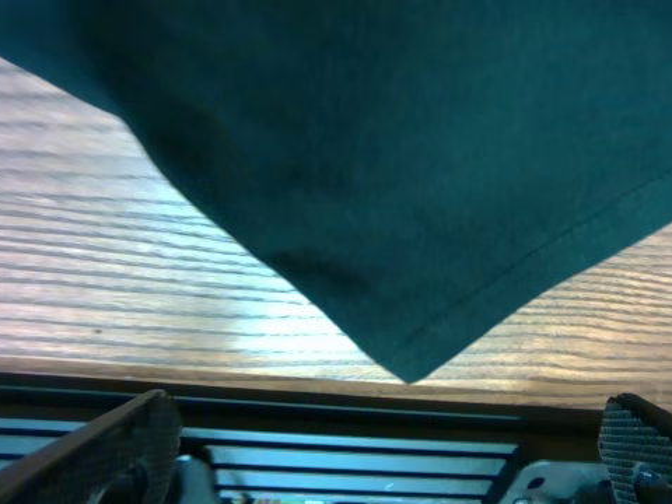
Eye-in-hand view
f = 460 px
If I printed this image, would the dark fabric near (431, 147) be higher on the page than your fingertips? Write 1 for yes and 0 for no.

1.

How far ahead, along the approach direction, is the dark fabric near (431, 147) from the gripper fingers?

Projected onto the approach axis, the distance from the fingertips to the dark fabric near (431, 147) comes to 5.6 centimeters.

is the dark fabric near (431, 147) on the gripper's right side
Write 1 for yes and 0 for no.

1

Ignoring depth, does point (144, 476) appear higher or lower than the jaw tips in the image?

Point (144, 476) is lower in the image.

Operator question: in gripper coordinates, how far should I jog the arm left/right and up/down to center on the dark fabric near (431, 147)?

Aligning the claw with the dark fabric near (431, 147) in the gripper's frame takes 1.2 centimeters right and 4.4 centimeters up.

